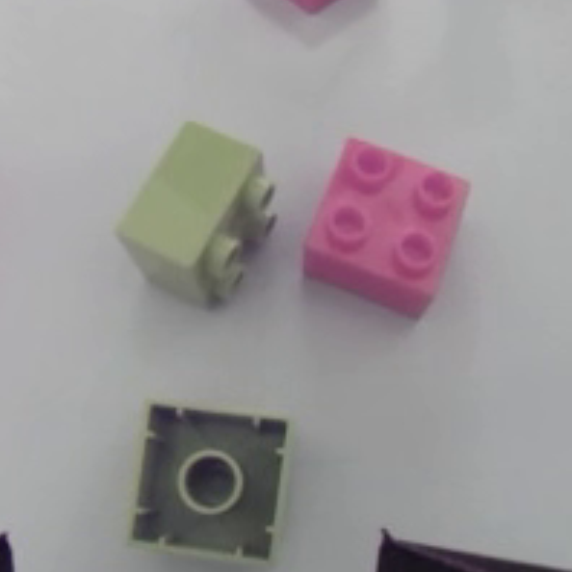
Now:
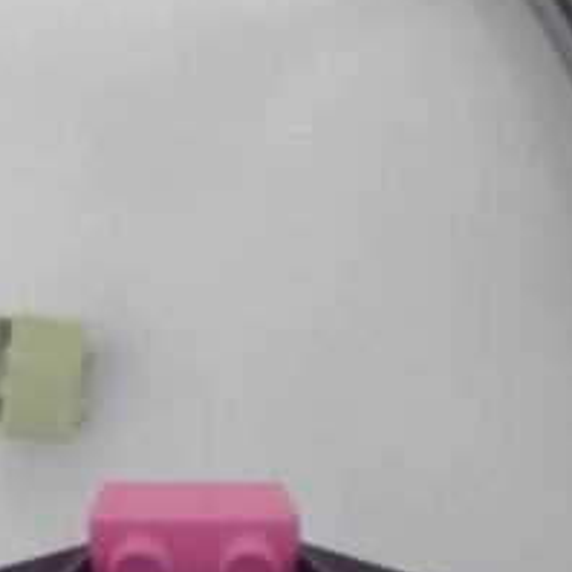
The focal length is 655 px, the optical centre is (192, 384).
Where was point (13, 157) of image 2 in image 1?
[196, 4]
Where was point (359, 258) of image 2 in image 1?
[543, 141]
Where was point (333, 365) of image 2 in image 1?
[519, 235]
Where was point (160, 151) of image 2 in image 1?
[350, 20]
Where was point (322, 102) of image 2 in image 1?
[504, 10]
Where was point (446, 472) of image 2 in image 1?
out of view
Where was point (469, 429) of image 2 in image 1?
out of view
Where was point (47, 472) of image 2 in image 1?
[183, 304]
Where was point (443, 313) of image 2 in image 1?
out of view
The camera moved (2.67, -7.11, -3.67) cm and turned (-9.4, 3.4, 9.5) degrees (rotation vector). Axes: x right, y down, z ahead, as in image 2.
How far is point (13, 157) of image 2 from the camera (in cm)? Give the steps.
In image 1: (196, 4)
Lens distortion: too large to triangulate
Depth by eye ≈ 19.3 cm
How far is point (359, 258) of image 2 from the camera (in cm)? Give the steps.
In image 1: (543, 141)
Lens distortion: too large to triangulate
Depth by eye ≈ 18.4 cm
